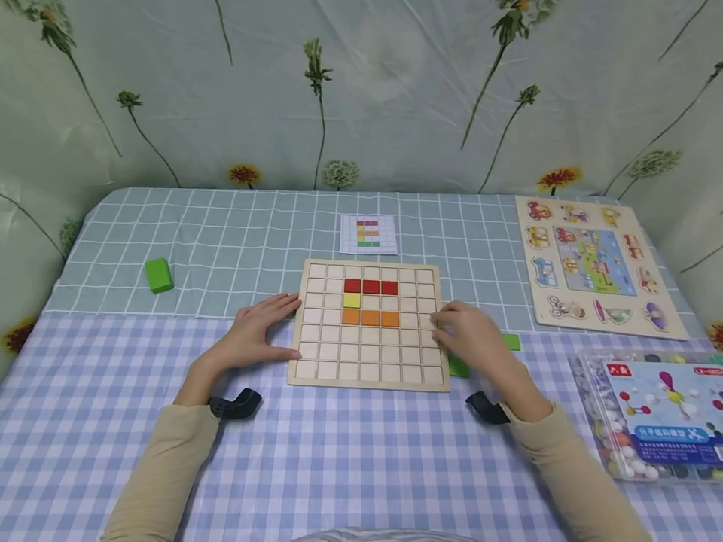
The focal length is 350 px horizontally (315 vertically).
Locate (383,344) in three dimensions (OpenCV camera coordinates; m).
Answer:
(0.031, 0.118, 0.513)

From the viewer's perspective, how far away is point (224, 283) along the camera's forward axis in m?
0.555

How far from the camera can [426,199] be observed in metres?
0.679

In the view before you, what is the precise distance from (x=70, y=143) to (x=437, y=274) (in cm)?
64.8

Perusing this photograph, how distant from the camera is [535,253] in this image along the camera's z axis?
0.619 metres

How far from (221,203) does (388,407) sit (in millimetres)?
485

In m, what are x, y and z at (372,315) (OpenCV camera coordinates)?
(0.016, 0.075, 0.534)

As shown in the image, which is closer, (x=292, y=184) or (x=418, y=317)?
(x=418, y=317)

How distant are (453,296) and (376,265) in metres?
0.135

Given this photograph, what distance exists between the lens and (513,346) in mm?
525

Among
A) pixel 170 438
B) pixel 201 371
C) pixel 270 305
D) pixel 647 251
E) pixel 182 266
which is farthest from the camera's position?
pixel 647 251

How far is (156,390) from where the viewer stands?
0.461m

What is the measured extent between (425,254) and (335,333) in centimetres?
22.0

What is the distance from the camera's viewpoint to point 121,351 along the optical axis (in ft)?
1.600

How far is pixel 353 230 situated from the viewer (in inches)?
24.62

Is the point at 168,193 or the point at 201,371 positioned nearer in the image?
the point at 201,371

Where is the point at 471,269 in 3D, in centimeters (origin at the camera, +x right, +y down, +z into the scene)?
(18.6, -0.2, 59.9)

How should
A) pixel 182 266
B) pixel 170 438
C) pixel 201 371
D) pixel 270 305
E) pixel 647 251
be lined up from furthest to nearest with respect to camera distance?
pixel 647 251
pixel 182 266
pixel 270 305
pixel 201 371
pixel 170 438

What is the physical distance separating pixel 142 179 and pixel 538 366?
80.2 centimetres

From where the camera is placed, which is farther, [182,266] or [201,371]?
[182,266]

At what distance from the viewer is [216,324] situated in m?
0.518

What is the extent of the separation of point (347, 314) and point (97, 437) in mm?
357

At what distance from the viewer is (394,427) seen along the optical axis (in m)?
0.455
